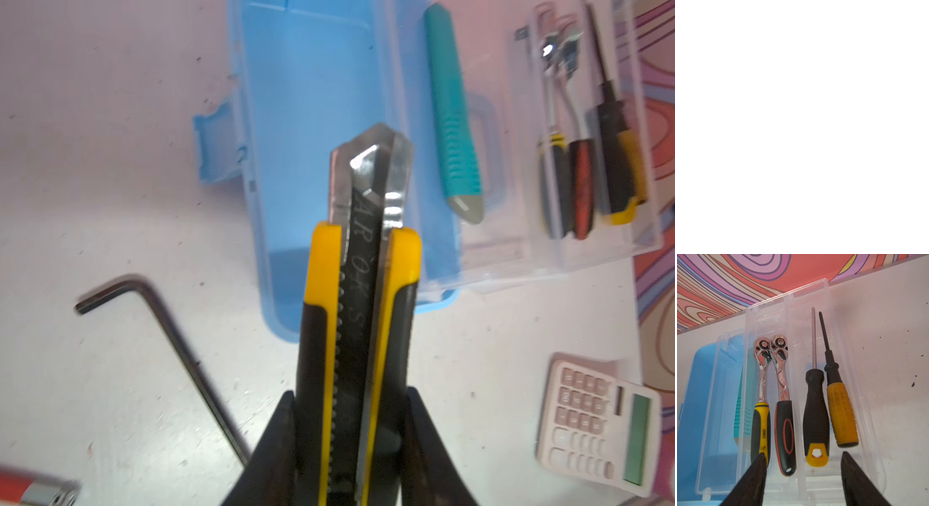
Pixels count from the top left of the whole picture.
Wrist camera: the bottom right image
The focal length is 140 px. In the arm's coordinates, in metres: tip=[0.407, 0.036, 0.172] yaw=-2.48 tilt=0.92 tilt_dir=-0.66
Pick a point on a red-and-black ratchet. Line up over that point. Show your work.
Red-and-black ratchet: at (785, 435)
Going straight down, the gripper lands at: (810, 456)
Error right in the image ≈ -0.026 m
Error up in the image ≈ 0.018 m
Image right, in the arm's axes = (cos(yaw), sin(yaw)) = (cos(-2.48), sin(-2.48)) = (-0.789, -0.614)
Image up, in the arm's axes = (-sin(yaw), cos(yaw)) = (0.614, -0.789)
Move = error right × image right + error up × image up = -0.026 × (-0.789, -0.614) + 0.018 × (0.614, -0.789) = (0.032, 0.002) m
Target = tip + move = (0.407, 0.036) + (0.032, 0.002) = (0.439, 0.038) m
Length of the move = √(0.032² + 0.002²) = 0.032 m
Lined up to begin with (within 0.02 m)? 0.032 ≥ 0.02, so no
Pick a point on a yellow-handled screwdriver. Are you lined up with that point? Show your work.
Yellow-handled screwdriver: at (841, 413)
Going straight down, the gripper lands at: (810, 456)
Error right in the image ≈ 0.029 m
Error up in the image ≈ 0.033 m
Image right, in the arm's axes = (cos(yaw), sin(yaw)) = (cos(-2.48), sin(-2.48)) = (-0.789, -0.614)
Image up, in the arm's axes = (-sin(yaw), cos(yaw)) = (0.614, -0.789)
Move = error right × image right + error up × image up = 0.029 × (-0.789, -0.614) + 0.033 × (0.614, -0.789) = (-0.003, -0.044) m
Target = tip + move = (0.407, 0.036) + (-0.003, -0.044) = (0.404, -0.008) m
Length of the move = √((-0.003)² + (-0.044)²) = 0.044 m
Lined up (within 0.02 m)? 0.044 ≥ 0.02, so no
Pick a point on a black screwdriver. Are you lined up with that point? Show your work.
Black screwdriver: at (815, 417)
Going straight down, the gripper lands at: (810, 456)
Error right in the image ≈ 0.006 m
Error up in the image ≈ 0.031 m
Image right, in the arm's axes = (cos(yaw), sin(yaw)) = (cos(-2.48), sin(-2.48)) = (-0.789, -0.614)
Image up, in the arm's axes = (-sin(yaw), cos(yaw)) = (0.614, -0.789)
Move = error right × image right + error up × image up = 0.006 × (-0.789, -0.614) + 0.031 × (0.614, -0.789) = (0.014, -0.028) m
Target = tip + move = (0.407, 0.036) + (0.014, -0.028) = (0.421, 0.008) m
Length of the move = √(0.014² + (-0.028)²) = 0.031 m
Lined up (within 0.02 m)? 0.031 ≥ 0.02, so no
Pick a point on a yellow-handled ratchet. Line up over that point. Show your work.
Yellow-handled ratchet: at (760, 424)
Going straight down, the gripper lands at: (810, 456)
Error right in the image ≈ -0.055 m
Error up in the image ≈ 0.029 m
Image right, in the arm's axes = (cos(yaw), sin(yaw)) = (cos(-2.48), sin(-2.48)) = (-0.789, -0.614)
Image up, in the arm's axes = (-sin(yaw), cos(yaw)) = (0.614, -0.789)
Move = error right × image right + error up × image up = -0.055 × (-0.789, -0.614) + 0.029 × (0.614, -0.789) = (0.061, 0.011) m
Target = tip + move = (0.407, 0.036) + (0.061, 0.011) = (0.468, 0.047) m
Length of the move = √(0.061² + 0.011²) = 0.062 m
Lined up to begin with (within 0.02 m)? 0.062 ≥ 0.02, so no
